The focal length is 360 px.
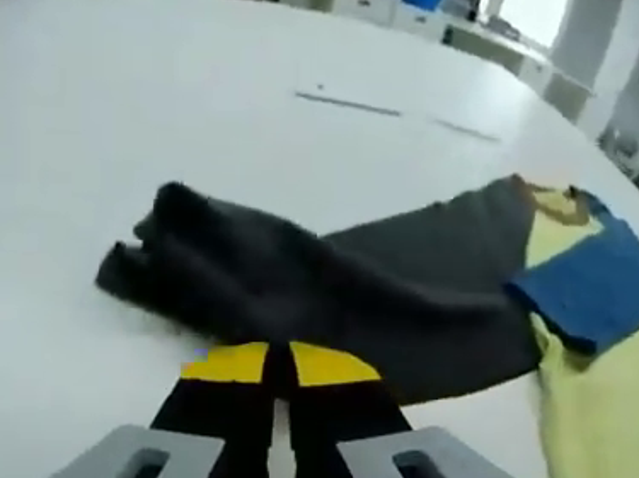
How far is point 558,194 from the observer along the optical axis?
35.0 cm

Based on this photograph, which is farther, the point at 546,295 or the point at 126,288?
the point at 546,295

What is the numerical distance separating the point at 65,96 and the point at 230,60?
8.30 inches

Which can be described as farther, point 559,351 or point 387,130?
point 387,130

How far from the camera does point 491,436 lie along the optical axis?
15.7 cm

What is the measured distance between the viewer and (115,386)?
132 millimetres

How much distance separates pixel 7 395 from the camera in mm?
105

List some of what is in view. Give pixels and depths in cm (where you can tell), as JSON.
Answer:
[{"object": "dark grey garment", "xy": [365, 284], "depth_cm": 17.6}, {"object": "yellow template", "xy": [621, 421]}]

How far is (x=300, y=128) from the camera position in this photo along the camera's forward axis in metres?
0.31

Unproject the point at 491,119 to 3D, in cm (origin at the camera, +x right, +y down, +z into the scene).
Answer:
(26.8, -17.1, 48.6)

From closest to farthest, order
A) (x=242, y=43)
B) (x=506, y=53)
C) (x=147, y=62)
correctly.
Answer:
(x=147, y=62) < (x=242, y=43) < (x=506, y=53)

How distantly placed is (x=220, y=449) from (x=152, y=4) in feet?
2.57

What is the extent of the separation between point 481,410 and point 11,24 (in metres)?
0.82

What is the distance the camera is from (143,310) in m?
0.16

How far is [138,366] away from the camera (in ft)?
0.47

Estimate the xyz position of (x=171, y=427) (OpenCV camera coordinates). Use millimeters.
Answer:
(-32, 44, 69)

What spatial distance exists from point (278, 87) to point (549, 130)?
0.54 meters

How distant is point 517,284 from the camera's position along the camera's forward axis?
0.22 metres
